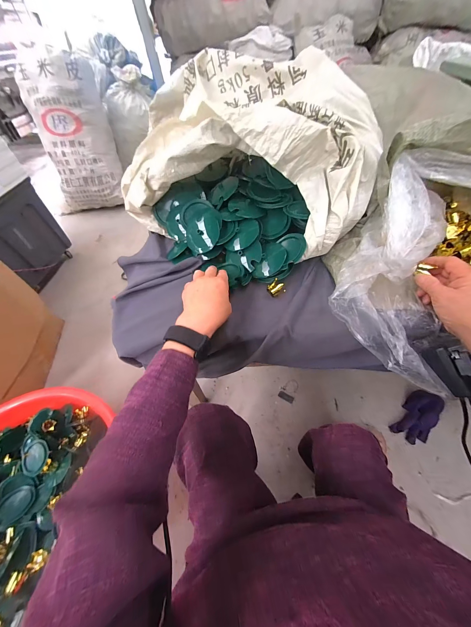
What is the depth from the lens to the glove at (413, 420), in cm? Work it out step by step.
Opposite edges: (437, 395), (409, 443)
Physical span across the line of sight: about 17.2 cm
Span in the image = sqrt((437 - 409)^2 + (443 - 395)^2) = 56 px
Focal length: about 230 px
Depth = focal length * physical span / span in the image = 230 * 17.2 / 56 = 70.6 cm
